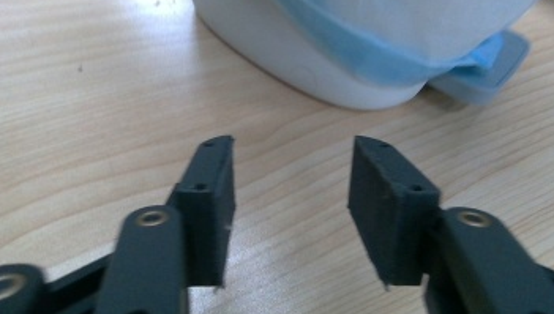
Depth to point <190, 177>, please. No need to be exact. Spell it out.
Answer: Nine centimetres.
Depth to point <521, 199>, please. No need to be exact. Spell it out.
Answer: Eighteen centimetres.
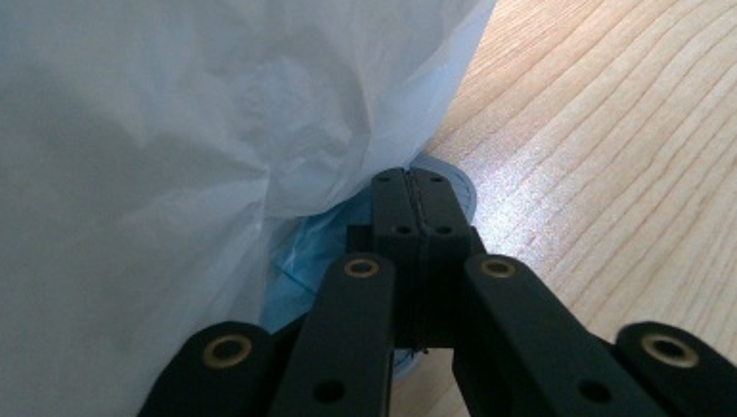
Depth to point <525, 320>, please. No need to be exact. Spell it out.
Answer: Six centimetres.
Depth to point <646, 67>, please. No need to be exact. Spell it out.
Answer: Sixteen centimetres.
